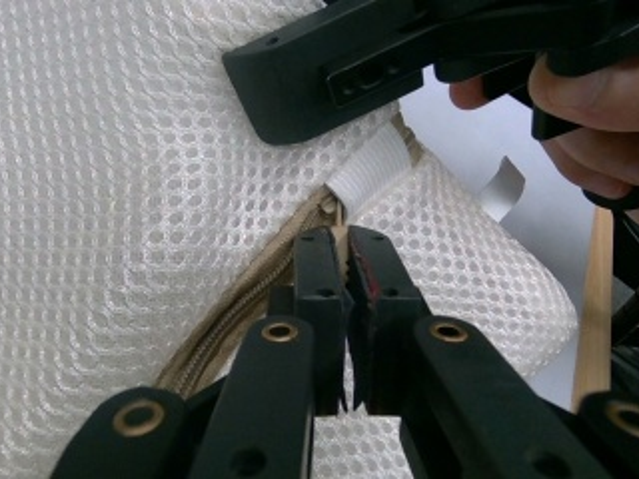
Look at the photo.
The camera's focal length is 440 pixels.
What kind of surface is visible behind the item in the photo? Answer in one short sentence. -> It is a plain, pale surface that looks whitish or light grey.
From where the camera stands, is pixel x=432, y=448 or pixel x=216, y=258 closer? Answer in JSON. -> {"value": "pixel x=432, y=448"}
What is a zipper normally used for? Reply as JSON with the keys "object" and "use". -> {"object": "zipper", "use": "opening and closing a fabric item"}
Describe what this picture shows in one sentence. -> Black gripper jaws are at the zipper of a white mesh fabric item, while a hand holds another black gripper-like device nearby.
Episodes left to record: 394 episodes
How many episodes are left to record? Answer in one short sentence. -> There are 394 episodes left to record.
